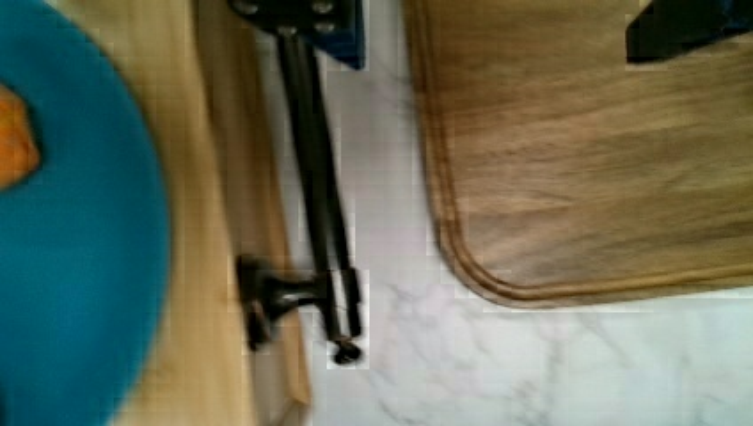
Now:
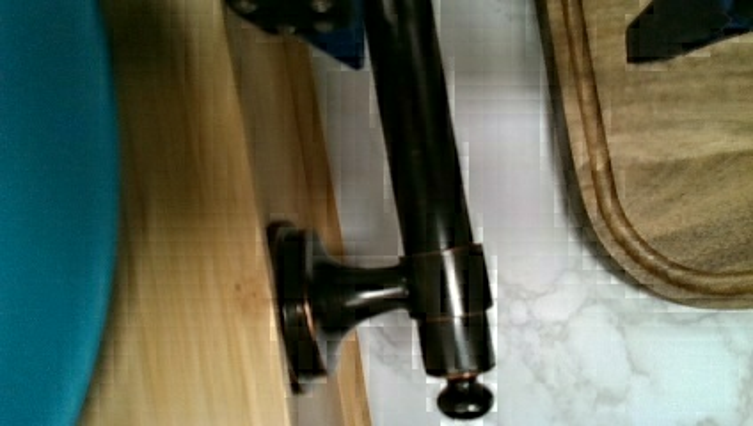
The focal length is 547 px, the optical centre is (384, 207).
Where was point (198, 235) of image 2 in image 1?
[199, 270]
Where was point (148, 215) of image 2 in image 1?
[176, 260]
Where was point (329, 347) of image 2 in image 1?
[269, 327]
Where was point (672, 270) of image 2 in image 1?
[494, 283]
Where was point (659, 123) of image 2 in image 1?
[488, 191]
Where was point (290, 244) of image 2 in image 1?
[247, 271]
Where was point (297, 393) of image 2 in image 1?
[254, 351]
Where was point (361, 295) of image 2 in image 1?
[284, 296]
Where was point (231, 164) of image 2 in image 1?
[215, 236]
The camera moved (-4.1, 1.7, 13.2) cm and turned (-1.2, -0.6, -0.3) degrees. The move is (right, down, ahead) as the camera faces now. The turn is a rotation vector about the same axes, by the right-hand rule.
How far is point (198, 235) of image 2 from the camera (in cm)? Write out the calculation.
Same point in image 1: (199, 270)
Lens distortion: small
With the camera's turn undone = (199, 270) rotated by (1.2, 0.6, 0.3) degrees = (205, 257)
Parallax in y = 257 − 235 = 22 px
Pixels from centre = 257 − 207 = 50 px
Depth = (focal length × move down − pixels from centre × move ahead) / parallax = (547 × 1.7 − 50 × 13.2) / 22 = (929.9 − 660) / 22 = 269.9 / 22 = 12.3 cm
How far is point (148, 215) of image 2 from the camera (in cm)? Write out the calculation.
Same point in image 1: (176, 260)
Lens distortion: small
With the camera's turn undone = (176, 260) rotated by (1.2, 0.6, 0.3) degrees = (183, 247)
Parallax in x = 183 − 148 = 35 px
Pixels from centre = 183 − 384 = -201 px
Depth = (focal length × move right − pixels from centre × move ahead) / parallax = (547 × (-4.1) − (-201) × 13.2) / 35 = (-2242.7 − (-2653.2)) / 35 = 410.5 / 35 = 11.7 cm
